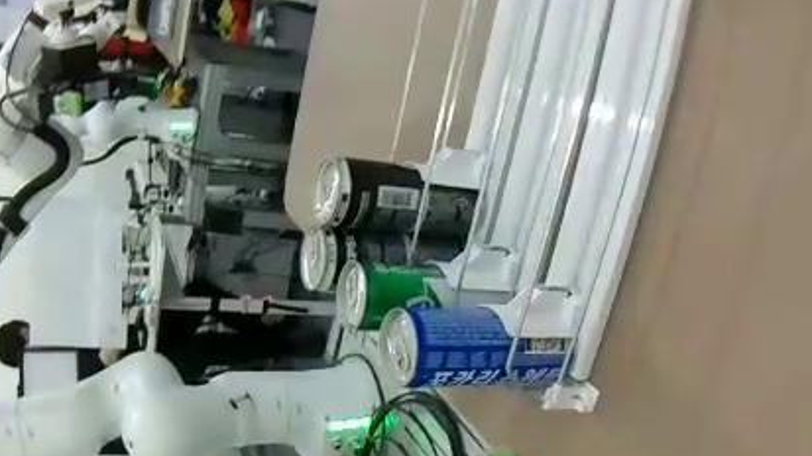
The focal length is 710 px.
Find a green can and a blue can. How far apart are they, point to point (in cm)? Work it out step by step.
Green can: at (372, 289), depth ~ 50.4 cm
Blue can: at (433, 344), depth ~ 43.6 cm
Difference across the image ~ 4.8 cm
Depth difference = 50.4 - 43.6 = 6.8 cm
Straight-line distance = sqrt(difference across the image**2 + depth difference**2) = sqrt(4.8**2 + 6.8**2) = 8.3 cm
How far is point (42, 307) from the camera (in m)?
3.154
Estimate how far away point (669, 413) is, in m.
0.411
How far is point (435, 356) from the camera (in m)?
0.437
